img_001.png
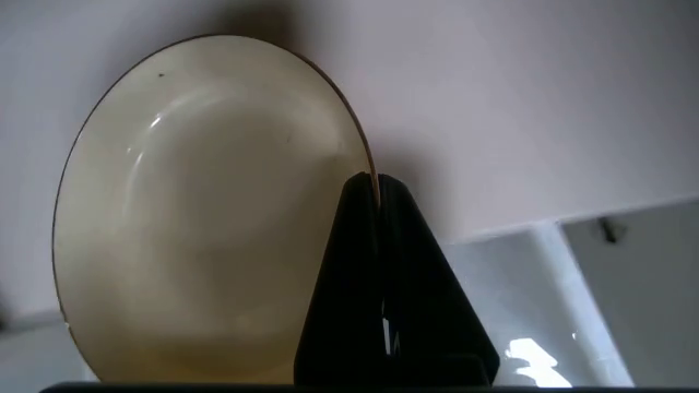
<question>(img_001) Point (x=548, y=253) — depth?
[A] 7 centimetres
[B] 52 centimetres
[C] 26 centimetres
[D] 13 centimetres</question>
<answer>B</answer>
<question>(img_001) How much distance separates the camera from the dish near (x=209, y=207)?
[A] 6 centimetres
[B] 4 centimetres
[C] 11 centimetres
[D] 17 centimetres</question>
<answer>D</answer>
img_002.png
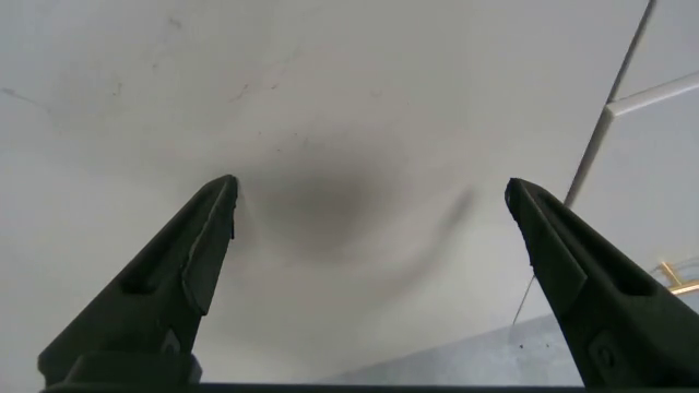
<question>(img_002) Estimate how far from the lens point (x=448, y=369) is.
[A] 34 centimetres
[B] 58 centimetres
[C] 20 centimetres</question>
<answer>B</answer>
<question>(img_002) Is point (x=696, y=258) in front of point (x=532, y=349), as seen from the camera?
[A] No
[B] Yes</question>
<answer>B</answer>
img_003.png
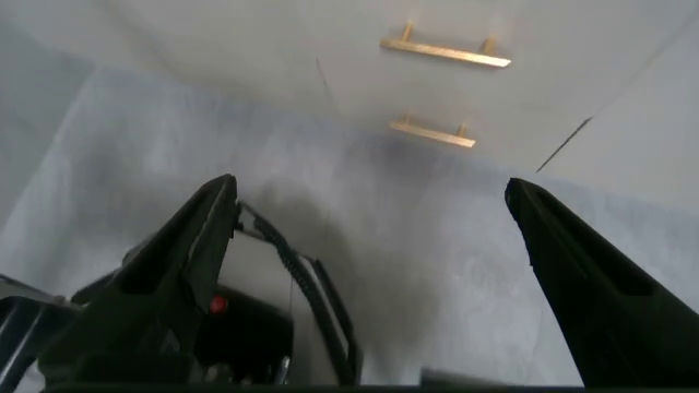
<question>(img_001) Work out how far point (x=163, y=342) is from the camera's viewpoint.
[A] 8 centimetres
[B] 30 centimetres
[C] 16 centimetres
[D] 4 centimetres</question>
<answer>C</answer>
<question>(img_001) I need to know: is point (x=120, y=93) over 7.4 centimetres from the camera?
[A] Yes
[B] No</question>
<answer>A</answer>
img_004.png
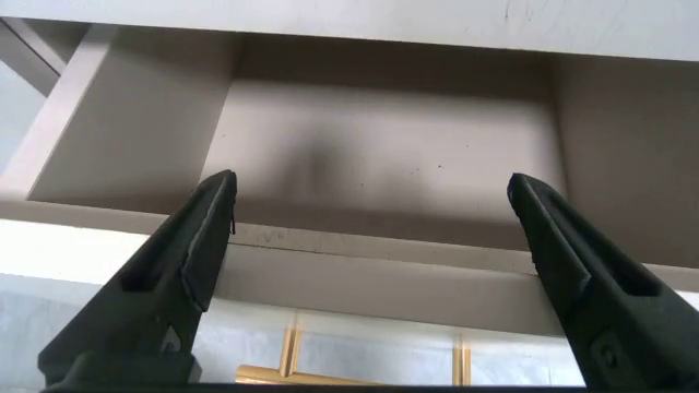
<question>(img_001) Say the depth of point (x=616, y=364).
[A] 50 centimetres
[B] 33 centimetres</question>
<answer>A</answer>
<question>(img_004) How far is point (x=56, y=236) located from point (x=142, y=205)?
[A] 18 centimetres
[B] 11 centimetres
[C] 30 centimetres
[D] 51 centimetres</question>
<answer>B</answer>
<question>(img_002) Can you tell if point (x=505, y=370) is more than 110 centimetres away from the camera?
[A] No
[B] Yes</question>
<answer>A</answer>
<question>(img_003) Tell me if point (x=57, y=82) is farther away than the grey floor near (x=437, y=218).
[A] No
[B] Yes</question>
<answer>B</answer>
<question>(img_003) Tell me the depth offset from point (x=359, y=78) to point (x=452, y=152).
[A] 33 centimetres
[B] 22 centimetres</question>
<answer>B</answer>
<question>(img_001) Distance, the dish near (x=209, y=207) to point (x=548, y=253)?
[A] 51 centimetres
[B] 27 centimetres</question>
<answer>A</answer>
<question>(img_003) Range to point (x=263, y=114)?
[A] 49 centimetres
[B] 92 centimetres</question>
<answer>B</answer>
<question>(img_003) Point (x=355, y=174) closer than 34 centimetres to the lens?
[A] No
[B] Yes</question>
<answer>A</answer>
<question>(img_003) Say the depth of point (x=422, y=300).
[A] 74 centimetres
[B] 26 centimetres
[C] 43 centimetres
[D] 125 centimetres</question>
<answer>A</answer>
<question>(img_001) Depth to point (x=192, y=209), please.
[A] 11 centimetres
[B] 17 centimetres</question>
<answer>B</answer>
